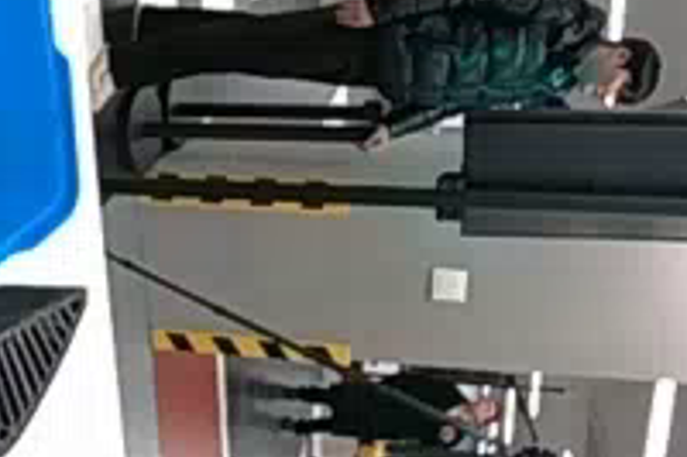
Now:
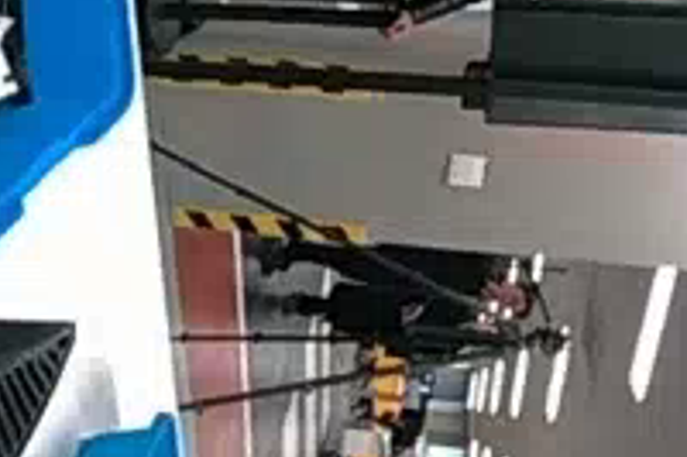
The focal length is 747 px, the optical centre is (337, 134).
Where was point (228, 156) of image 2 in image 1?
[208, 274]
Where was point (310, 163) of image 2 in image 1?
[291, 279]
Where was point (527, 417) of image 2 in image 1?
out of view
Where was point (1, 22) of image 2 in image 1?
out of view
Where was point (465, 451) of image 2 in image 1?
out of view
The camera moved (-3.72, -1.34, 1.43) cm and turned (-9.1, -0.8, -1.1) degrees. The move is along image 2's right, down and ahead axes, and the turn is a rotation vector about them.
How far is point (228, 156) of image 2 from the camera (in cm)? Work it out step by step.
Match in image 1: (208, 274)
Lens distortion: small
Corrected for the turn = (208, 274) rotated by (9.1, 0.8, 1.1) degrees = (219, 151)
Shift in x = 219 - 228 = -9 px, too small to triangulate
Depth ≈ 291.3 cm
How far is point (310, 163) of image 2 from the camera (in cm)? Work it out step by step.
Match in image 1: (291, 279)
Lens distortion: small
Corrected for the turn = (291, 279) rotated by (9.1, 0.8, 1.1) degrees = (301, 158)
Shift in x = 301 - 310 = -9 px, too small to triangulate
Depth ≈ 286.4 cm
